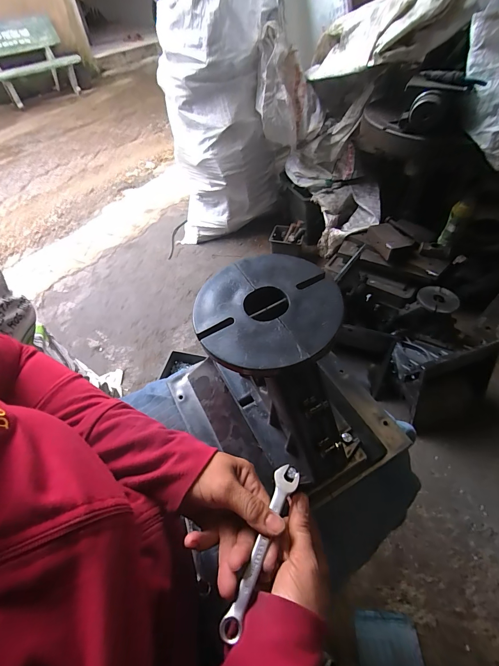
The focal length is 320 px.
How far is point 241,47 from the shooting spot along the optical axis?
3.358 ft

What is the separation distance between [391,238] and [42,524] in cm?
122.4

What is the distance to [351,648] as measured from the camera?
0.507 m

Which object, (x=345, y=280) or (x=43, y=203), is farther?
(x=43, y=203)

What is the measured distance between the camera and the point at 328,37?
3.336ft

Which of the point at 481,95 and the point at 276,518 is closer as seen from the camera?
the point at 276,518

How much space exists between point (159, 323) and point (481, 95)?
3.611ft

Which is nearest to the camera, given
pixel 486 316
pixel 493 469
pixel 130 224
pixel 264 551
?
pixel 264 551

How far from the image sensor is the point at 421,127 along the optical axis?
2.459ft

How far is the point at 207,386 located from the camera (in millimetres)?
444

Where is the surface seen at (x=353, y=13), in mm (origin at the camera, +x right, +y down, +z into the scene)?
(313, -956, 952)

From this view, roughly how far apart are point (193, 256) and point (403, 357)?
3.121ft

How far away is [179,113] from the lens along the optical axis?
1176 mm

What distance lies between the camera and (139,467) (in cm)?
29.5

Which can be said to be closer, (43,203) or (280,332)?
(280,332)

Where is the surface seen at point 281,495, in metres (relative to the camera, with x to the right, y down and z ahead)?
(0.030, 0.151, 0.296)

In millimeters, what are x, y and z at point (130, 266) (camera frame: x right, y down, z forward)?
(-541, -304, 1446)

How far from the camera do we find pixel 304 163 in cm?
125.1

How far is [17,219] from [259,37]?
202.8 centimetres

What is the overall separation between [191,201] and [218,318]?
1.358 meters

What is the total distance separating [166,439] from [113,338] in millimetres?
942

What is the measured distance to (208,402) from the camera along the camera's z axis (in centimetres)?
43.7

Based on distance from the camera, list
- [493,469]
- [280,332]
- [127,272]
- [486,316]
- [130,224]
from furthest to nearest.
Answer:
[130,224] > [127,272] > [486,316] > [493,469] > [280,332]
